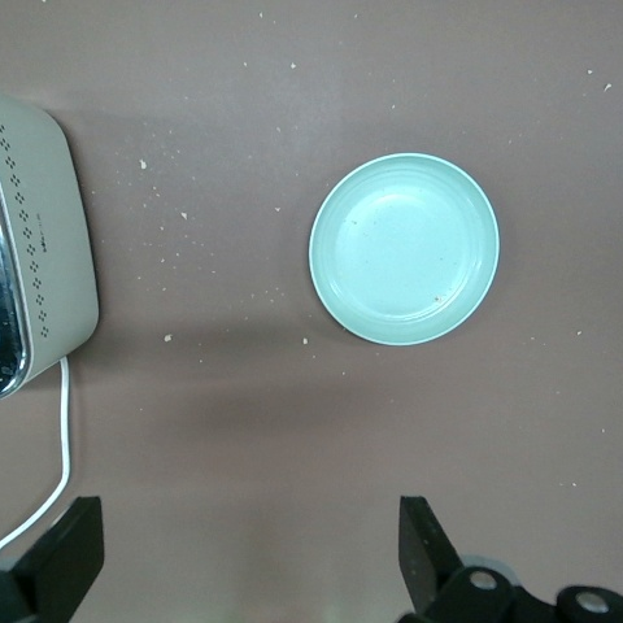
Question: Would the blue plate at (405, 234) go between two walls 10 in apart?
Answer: yes

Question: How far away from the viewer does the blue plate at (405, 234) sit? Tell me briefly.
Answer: Maybe 20.9 in.

